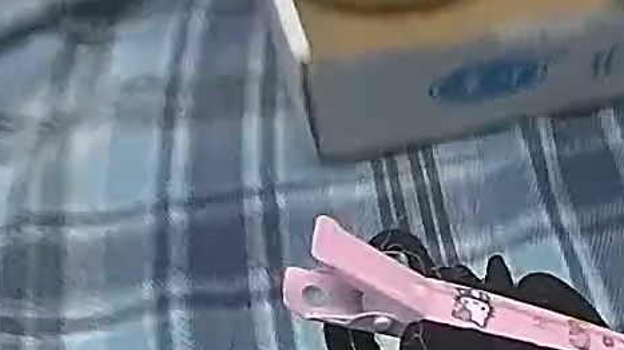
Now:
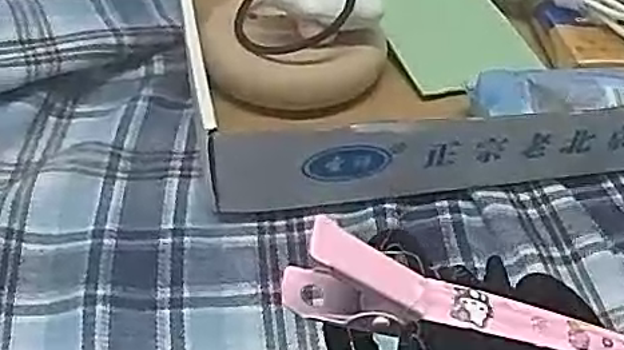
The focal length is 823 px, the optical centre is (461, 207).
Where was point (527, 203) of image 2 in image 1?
out of view
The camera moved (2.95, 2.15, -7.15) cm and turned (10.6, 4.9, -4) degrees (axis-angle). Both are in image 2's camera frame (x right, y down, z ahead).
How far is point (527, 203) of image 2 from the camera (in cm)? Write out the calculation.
Same point in image 1: out of view, so can't triangulate
Estimated depth ≈ 31.8 cm
